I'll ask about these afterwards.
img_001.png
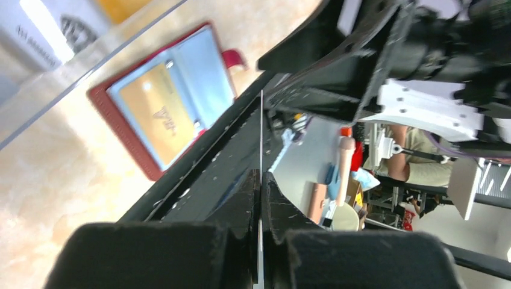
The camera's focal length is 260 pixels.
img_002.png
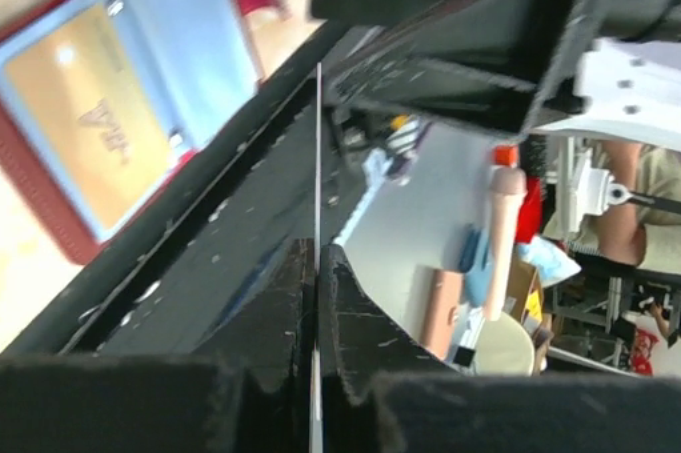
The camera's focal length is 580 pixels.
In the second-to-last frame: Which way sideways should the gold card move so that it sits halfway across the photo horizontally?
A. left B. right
B
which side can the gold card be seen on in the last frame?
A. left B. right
A
